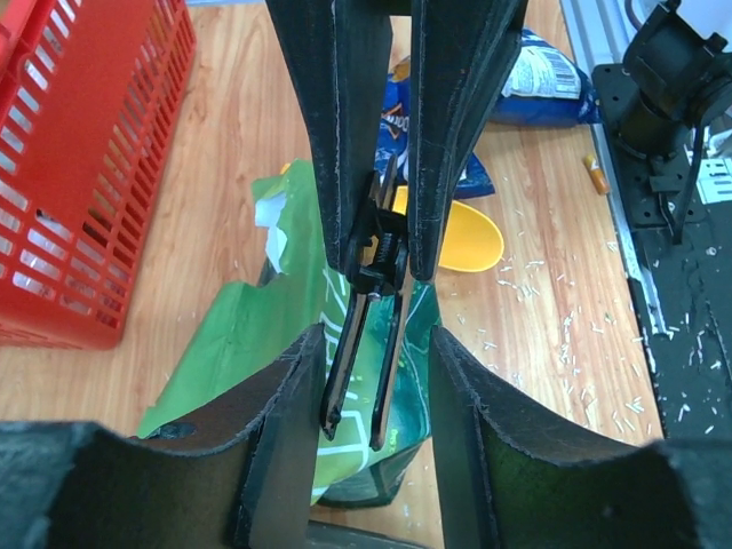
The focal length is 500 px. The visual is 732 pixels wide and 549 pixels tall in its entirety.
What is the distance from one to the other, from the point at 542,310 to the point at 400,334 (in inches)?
13.08

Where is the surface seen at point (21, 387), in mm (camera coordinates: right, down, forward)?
(-309, 101, 448)

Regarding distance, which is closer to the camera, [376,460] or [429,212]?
[429,212]

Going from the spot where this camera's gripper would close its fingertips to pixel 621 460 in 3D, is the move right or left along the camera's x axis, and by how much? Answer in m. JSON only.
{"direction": "right", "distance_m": 0.017}

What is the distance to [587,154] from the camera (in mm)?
501

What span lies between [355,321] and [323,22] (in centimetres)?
7.4

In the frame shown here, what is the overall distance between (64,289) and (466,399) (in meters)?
0.360

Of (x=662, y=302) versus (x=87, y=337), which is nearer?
(x=87, y=337)

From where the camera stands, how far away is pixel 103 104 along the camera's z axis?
39.8cm

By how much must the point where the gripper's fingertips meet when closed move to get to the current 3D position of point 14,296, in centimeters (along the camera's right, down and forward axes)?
(-22.2, -0.5, 16.3)

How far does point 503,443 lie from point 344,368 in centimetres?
7.2

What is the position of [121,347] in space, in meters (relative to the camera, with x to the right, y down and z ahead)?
(-0.223, 0.067, 0.456)

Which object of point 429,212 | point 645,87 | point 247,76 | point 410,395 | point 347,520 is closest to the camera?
point 429,212

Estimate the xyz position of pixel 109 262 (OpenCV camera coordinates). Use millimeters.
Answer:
(-215, -10, 419)

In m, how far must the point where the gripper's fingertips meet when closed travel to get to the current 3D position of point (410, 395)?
0.151

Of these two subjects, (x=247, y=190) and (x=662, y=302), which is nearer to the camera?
(x=662, y=302)

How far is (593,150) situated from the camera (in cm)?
50.2

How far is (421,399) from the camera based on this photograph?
29.3 centimetres

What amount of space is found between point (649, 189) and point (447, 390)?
0.458m

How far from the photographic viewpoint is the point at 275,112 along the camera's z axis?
0.551 meters

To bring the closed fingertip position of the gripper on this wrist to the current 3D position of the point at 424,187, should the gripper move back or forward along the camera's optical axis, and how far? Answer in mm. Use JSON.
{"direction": "back", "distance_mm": 34}

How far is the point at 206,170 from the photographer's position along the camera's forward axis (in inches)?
20.73

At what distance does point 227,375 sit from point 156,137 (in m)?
0.330

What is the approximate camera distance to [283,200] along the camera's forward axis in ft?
0.914

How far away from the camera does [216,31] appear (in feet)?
1.997

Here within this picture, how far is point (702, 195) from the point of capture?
469 millimetres

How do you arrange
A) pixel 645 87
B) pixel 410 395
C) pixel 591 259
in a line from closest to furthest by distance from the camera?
1. pixel 410 395
2. pixel 645 87
3. pixel 591 259
